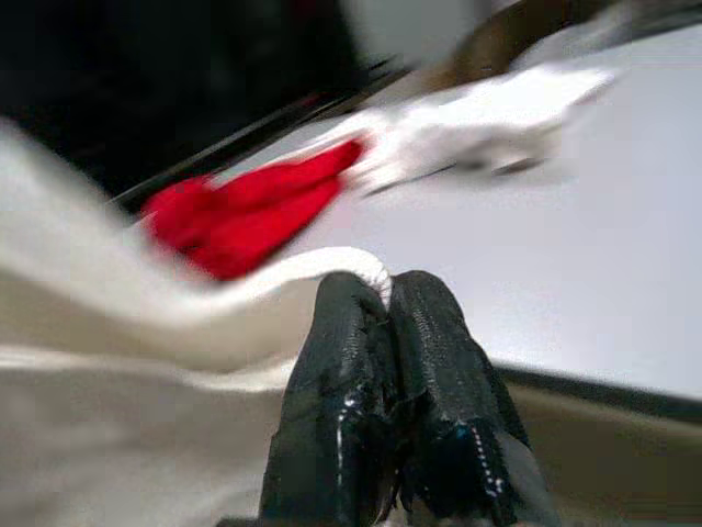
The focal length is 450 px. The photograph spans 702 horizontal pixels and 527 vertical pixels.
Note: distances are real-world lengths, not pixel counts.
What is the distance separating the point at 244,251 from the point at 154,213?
15.1 centimetres

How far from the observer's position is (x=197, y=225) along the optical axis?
0.49m

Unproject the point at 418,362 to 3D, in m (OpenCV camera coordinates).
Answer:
(0.011, 0.016, 0.065)

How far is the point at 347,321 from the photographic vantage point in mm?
70

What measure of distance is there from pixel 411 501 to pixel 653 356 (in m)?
0.18

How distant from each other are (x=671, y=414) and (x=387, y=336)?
16.1 cm

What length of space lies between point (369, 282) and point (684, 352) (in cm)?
16.7

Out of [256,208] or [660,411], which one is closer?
[660,411]

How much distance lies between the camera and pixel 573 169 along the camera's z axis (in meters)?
0.36

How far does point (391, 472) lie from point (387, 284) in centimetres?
3.9

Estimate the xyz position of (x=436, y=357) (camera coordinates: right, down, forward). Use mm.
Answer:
(13, 15, 64)

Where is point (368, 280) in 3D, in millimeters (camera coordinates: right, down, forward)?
(5, 5, 96)

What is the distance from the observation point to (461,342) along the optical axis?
0.07m

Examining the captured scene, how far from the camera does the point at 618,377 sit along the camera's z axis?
0.18m

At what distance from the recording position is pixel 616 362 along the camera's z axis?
0.19 m

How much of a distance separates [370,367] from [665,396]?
16.9cm

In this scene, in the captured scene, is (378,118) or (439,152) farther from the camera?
(378,118)

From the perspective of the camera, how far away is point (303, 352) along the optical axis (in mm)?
69

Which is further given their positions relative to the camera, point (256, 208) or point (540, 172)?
point (256, 208)

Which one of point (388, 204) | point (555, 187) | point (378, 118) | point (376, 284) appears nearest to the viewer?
point (376, 284)

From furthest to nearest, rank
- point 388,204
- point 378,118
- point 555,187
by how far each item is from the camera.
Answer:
point 378,118 > point 388,204 > point 555,187

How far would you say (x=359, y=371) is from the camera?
0.197ft

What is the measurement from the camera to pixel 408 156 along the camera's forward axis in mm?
495
